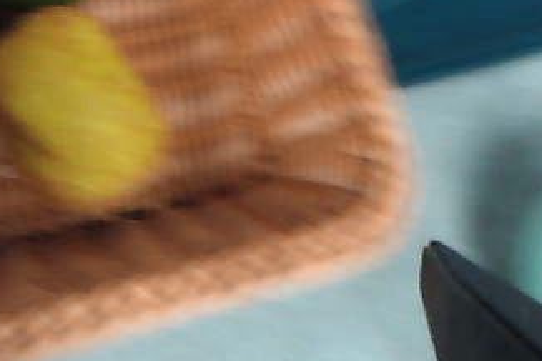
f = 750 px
How far does the golden oval fruit lie from the point of view of this shot?
Maybe 246 millimeters.
Please, the length of the golden oval fruit?
around 70 millimeters
the golden oval fruit how wide
Approximately 47 millimeters.
